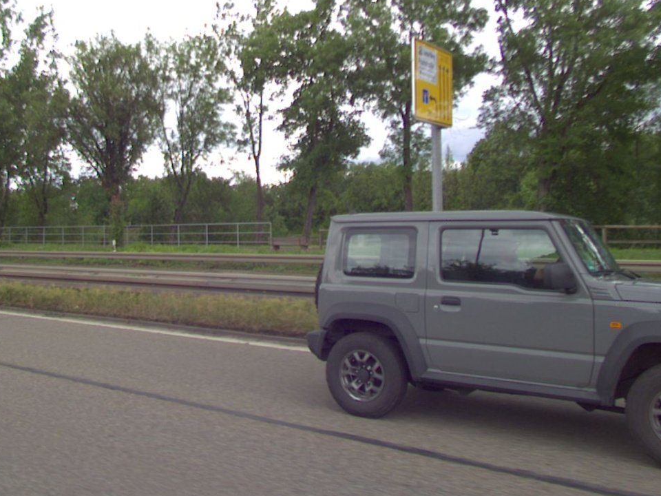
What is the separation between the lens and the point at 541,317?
5.22m

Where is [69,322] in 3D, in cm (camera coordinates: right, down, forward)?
(-496, 138, 1250)

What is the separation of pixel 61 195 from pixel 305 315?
1834 inches

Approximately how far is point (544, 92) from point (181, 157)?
2168 cm

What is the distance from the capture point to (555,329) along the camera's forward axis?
5.31 meters

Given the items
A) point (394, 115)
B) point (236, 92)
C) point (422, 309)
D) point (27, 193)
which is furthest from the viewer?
point (27, 193)

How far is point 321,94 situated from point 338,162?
5361 mm

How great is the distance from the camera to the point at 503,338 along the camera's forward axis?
5678 mm

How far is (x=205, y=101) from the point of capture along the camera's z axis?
1718 inches

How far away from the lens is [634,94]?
33981mm

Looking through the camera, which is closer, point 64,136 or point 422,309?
point 422,309

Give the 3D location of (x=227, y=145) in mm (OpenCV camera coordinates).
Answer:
(-6789, -6570, 44440)

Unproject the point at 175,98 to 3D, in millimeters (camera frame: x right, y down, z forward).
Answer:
(-9392, -8856, 40574)

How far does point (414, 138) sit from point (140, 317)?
22606 mm

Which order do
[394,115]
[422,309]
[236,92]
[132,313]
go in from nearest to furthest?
[422,309] → [132,313] → [394,115] → [236,92]

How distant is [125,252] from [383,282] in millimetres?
30433

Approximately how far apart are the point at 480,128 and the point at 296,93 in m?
9.14

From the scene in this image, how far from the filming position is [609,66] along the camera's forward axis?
92.4 ft

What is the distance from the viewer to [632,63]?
27853 millimetres

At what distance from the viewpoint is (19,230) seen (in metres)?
60.2

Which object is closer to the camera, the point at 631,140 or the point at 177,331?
the point at 177,331

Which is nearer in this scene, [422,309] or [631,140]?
[422,309]

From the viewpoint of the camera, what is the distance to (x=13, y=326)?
457 inches
